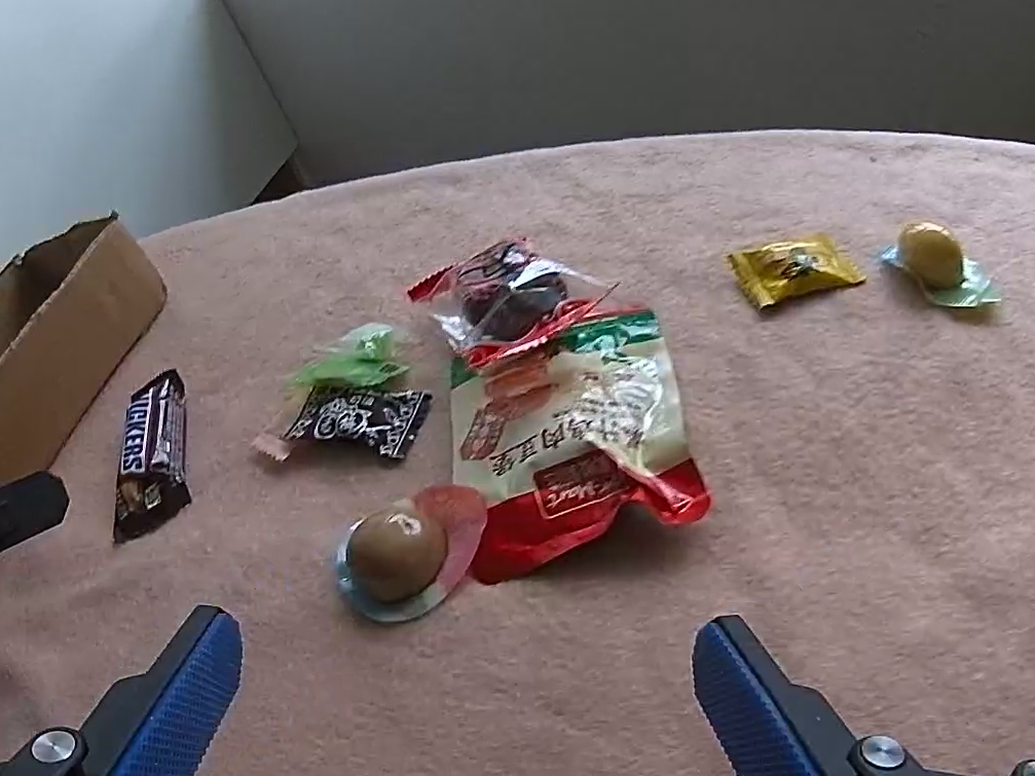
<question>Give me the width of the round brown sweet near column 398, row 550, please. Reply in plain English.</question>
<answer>The physical width of the round brown sweet near column 398, row 550 comes out to 2.8 cm.</answer>
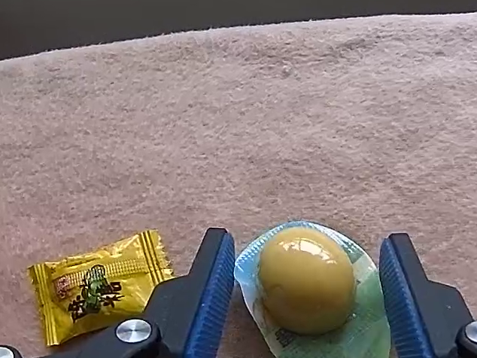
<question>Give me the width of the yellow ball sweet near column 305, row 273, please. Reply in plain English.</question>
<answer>The physical width of the yellow ball sweet near column 305, row 273 comes out to 2.3 cm.</answer>
